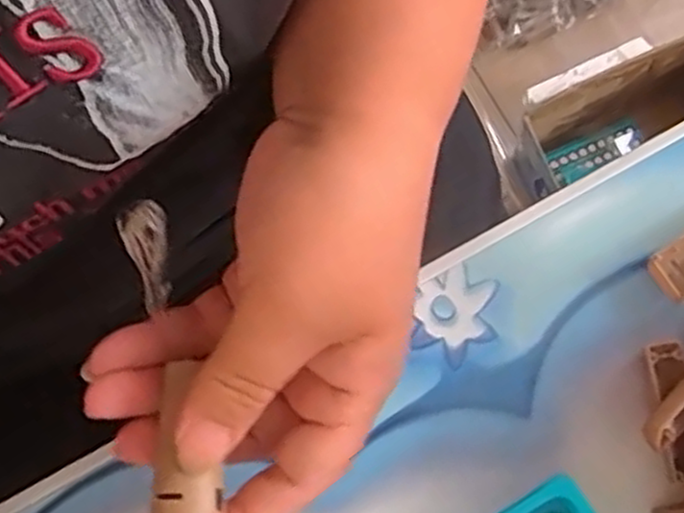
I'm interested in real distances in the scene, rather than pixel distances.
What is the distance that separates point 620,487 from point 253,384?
14.4 cm

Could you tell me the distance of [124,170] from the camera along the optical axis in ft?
0.864

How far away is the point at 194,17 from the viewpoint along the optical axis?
8.35 inches

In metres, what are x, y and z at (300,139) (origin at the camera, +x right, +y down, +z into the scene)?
(-0.011, -0.034, 0.228)

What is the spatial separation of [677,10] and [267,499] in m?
0.852

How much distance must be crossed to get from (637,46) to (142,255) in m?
0.599

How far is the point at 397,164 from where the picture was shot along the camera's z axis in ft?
0.729

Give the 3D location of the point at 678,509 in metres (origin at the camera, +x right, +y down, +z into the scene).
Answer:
(0.117, 0.088, 0.250)

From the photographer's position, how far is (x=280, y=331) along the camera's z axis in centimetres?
21.3

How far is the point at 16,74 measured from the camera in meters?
0.203

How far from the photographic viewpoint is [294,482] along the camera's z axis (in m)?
0.236

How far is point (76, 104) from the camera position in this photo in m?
0.217

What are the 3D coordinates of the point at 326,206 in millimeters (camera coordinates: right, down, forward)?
(-3, -14, 214)

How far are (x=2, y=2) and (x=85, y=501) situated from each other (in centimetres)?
17.7

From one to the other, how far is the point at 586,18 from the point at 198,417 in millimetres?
775

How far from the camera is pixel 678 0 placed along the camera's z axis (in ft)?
2.869

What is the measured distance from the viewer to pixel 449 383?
28.2 centimetres
